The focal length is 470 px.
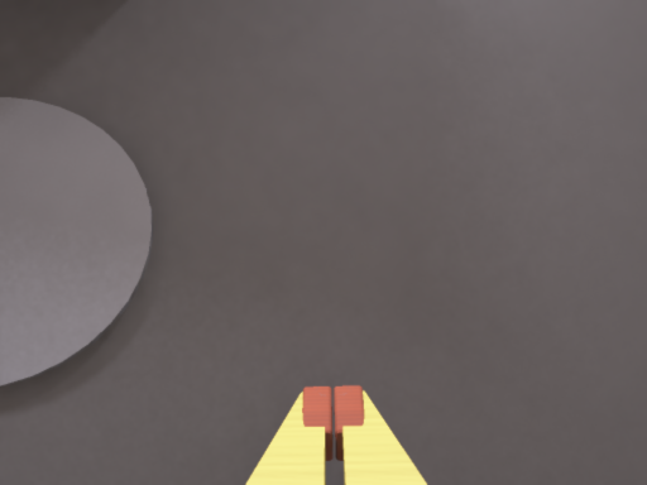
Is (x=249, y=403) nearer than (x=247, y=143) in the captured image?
Yes

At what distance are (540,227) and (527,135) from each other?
0.140 ft

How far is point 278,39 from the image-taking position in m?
0.194

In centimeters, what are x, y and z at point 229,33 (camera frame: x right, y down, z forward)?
(-3.8, -8.4, 19.0)

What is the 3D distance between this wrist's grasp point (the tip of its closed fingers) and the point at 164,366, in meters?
0.053

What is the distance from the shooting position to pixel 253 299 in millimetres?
160

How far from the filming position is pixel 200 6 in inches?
7.54

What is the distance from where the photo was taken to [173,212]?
0.536ft

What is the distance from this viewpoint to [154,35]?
0.601 feet

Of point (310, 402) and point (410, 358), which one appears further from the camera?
point (410, 358)

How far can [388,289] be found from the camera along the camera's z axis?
171 mm

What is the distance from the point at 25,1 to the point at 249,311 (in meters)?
0.143

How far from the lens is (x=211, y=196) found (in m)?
0.168

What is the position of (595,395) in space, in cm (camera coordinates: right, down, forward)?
(10.1, 5.7, 17.5)

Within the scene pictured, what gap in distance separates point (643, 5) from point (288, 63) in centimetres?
19.7

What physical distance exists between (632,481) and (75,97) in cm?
24.0

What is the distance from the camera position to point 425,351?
0.547ft

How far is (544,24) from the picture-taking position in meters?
0.229

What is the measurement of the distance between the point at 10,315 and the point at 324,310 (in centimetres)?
9.6

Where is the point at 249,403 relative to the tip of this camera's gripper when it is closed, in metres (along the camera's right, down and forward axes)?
(-0.026, 0.004, 0.008)

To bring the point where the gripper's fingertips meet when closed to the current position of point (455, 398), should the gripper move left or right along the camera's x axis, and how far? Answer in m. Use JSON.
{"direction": "right", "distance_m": 0.043}

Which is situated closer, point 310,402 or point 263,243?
point 310,402

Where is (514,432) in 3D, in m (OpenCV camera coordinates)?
(0.066, 0.066, 0.165)

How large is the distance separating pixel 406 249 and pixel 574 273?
0.071 m
